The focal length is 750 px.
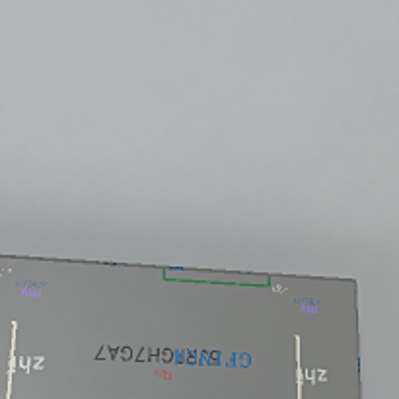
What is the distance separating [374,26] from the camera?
0.202 meters

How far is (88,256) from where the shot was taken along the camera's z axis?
6.56 inches

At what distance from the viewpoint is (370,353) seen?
6.86 inches

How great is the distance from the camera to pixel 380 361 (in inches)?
6.85
